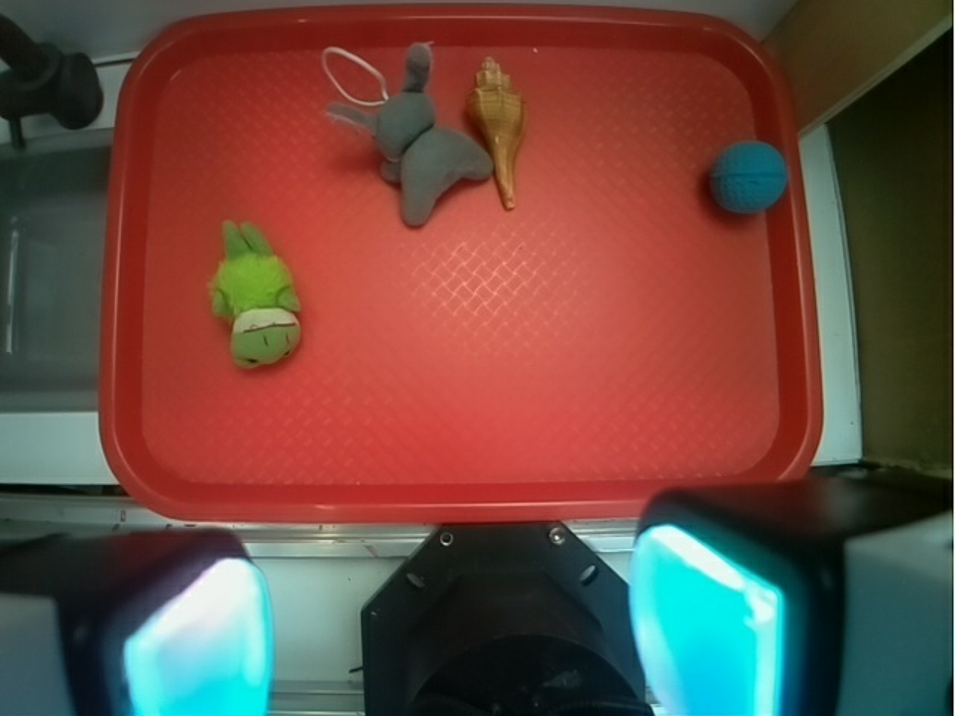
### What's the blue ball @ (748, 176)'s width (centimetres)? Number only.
4.0

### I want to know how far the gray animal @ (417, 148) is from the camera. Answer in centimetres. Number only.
25.2

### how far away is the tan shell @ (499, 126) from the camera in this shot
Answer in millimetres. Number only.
266

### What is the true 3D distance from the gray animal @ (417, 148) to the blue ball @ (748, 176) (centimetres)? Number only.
17.4

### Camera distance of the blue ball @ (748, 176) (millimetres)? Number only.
249

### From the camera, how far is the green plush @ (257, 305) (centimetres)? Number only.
24.8

